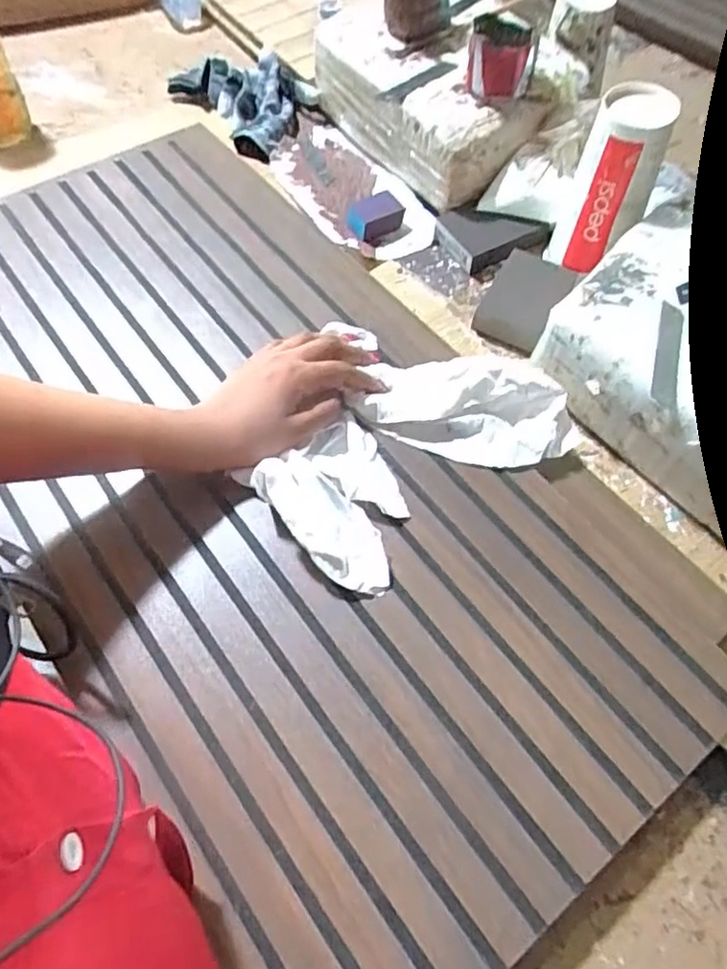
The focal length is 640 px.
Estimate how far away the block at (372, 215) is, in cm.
68.8
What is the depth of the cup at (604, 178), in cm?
59.1
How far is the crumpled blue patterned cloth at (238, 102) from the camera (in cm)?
78.7
